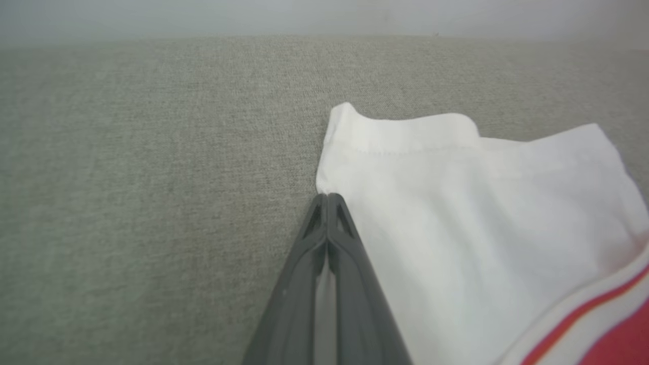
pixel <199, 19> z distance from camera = 24.8 cm
